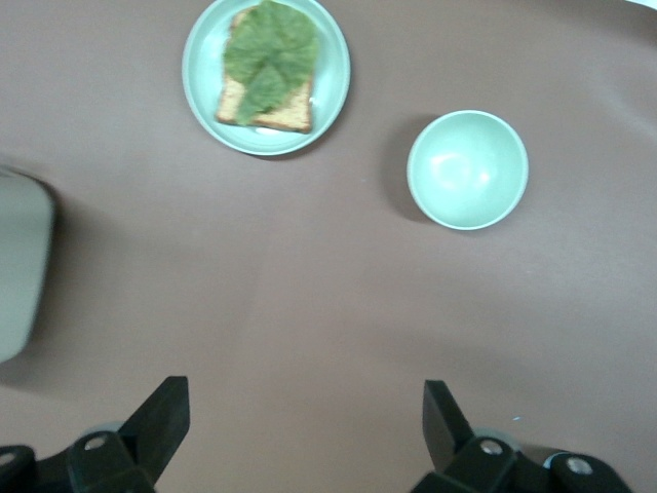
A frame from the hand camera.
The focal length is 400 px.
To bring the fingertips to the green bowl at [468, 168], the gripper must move 18 cm to the right, 13 cm up and 35 cm forward.
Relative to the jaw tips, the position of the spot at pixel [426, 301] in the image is higher.
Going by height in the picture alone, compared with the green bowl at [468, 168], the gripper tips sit lower.
